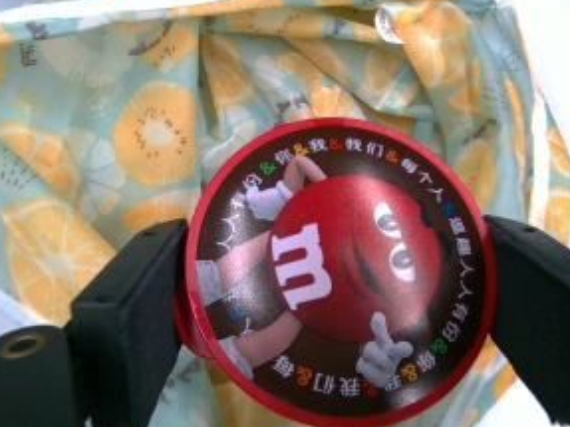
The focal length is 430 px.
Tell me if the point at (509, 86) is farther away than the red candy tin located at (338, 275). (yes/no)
Yes

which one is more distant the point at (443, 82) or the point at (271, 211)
The point at (443, 82)

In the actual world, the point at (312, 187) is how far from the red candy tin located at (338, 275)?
0.019 m

